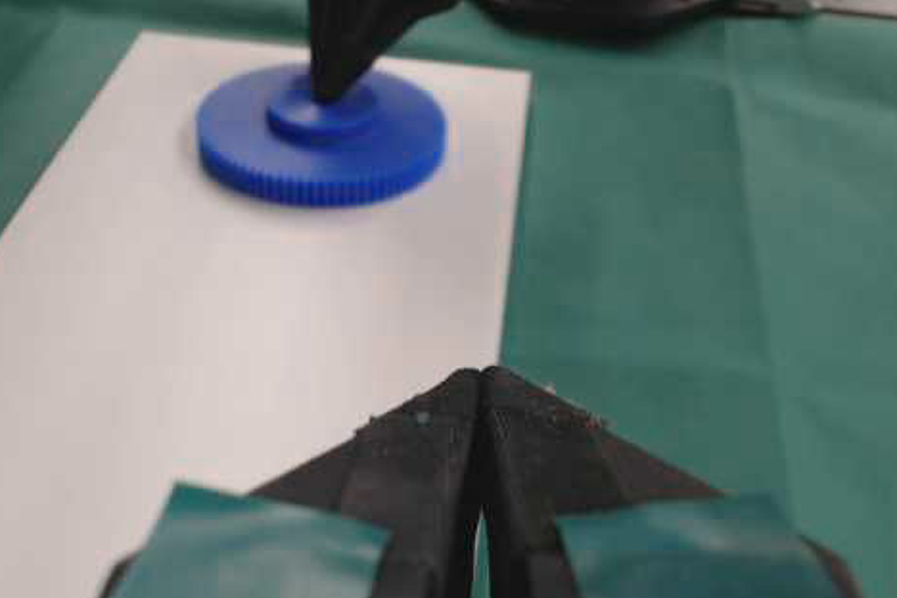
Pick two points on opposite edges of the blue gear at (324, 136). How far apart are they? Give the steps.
Physical size ≈ 11.9 cm
Opposite edges: (200, 136), (445, 136)
Size in the image = 445 - 200 = 245 px
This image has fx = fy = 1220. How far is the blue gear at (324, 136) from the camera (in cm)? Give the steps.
Distance = focal length × physical size / size in the image = 1220 × 11.9 / 245 = 59.3 cm
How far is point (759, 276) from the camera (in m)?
0.553
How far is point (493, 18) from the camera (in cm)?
75.5
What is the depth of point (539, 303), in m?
0.522
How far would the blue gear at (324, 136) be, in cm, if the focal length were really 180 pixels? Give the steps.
Distance = focal length × physical size / size in the image = 180 × 11.9 / 245 = 8.7 cm
